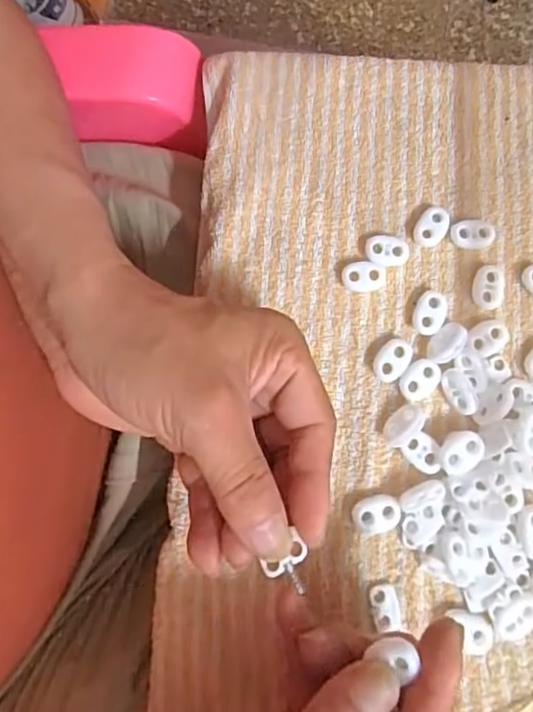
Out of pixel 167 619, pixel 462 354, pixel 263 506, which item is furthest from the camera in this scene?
pixel 167 619

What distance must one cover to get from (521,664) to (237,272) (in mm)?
219

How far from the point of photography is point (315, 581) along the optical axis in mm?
306

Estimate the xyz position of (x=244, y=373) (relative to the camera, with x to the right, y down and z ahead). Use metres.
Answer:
(-0.008, 0.003, 0.241)

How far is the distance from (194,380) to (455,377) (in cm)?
13.5

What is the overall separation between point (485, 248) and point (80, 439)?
0.22m

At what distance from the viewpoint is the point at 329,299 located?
0.30m

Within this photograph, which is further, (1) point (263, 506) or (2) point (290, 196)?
(2) point (290, 196)

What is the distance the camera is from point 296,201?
302mm

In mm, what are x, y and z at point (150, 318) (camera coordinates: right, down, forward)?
(-44, -17, 231)

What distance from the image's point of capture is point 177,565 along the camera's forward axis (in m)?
0.31

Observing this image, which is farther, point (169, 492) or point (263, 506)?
point (169, 492)

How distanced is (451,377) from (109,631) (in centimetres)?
22.9

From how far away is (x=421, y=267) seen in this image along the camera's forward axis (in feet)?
0.98

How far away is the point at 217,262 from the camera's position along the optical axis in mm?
305

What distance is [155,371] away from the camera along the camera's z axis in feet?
0.74

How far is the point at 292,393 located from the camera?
0.831 ft

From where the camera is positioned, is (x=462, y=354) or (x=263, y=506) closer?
(x=263, y=506)

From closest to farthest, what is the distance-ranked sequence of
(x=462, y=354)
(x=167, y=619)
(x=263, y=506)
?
(x=263, y=506), (x=462, y=354), (x=167, y=619)

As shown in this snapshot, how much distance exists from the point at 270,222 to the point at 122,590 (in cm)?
22.4

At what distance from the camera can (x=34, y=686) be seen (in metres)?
0.36

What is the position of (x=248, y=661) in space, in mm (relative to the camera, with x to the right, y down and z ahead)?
(-6, 127, 310)

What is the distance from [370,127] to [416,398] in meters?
0.14
